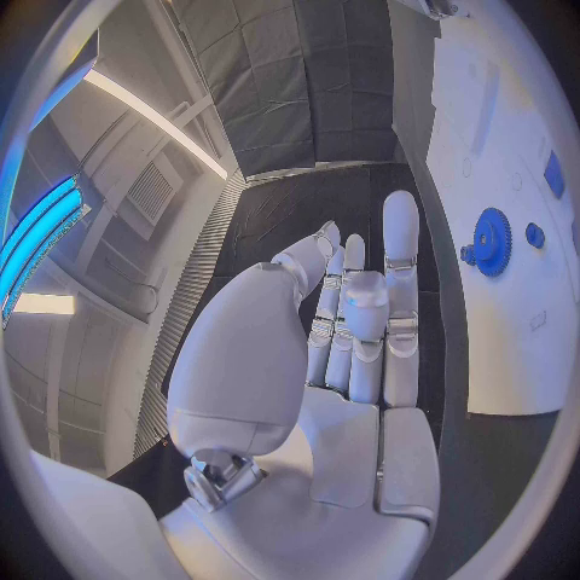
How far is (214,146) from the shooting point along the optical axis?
2.205 meters

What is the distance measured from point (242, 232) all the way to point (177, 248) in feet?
2.882

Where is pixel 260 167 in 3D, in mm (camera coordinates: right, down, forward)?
(-289, -873, 1285)

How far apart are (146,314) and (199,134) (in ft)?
8.261

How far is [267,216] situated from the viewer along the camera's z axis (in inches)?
45.15

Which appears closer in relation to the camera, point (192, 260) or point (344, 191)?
point (344, 191)

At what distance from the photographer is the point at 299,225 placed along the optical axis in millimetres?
1005

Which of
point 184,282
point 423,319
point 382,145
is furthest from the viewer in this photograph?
point 184,282

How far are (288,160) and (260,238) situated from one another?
0.614 m

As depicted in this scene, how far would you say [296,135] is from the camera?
3.312 feet

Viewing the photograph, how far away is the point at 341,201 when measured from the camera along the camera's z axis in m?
0.969

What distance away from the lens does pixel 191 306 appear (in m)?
1.068

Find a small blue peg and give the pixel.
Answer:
(534, 233)

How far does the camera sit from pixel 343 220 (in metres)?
0.902

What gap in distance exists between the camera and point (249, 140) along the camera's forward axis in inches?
42.68

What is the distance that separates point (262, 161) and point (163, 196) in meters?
1.299

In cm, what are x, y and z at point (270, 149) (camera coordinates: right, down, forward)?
(-18.4, -90.9, 112.9)

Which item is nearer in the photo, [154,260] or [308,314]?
[308,314]
